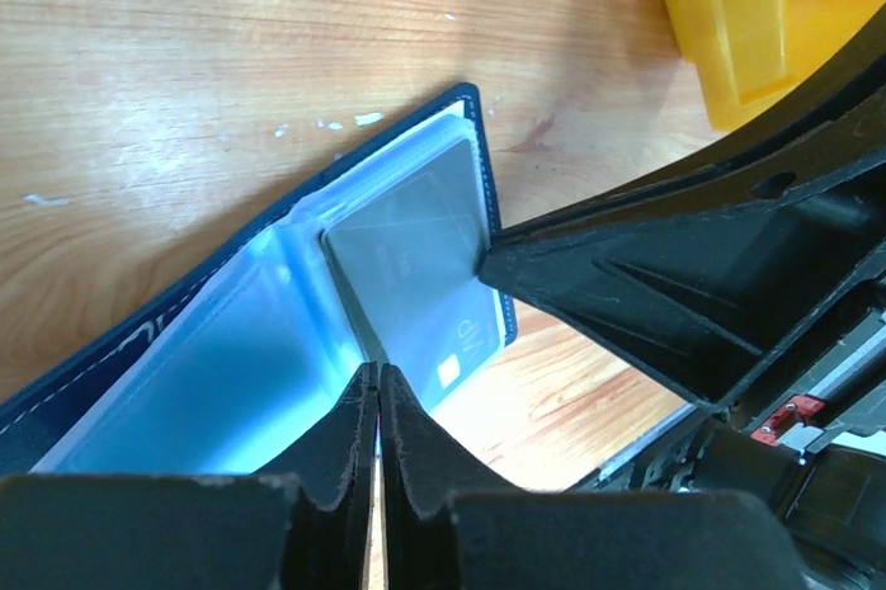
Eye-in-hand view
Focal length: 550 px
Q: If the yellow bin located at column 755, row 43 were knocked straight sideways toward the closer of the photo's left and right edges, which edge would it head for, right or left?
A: right
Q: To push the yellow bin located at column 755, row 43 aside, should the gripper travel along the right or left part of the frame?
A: right
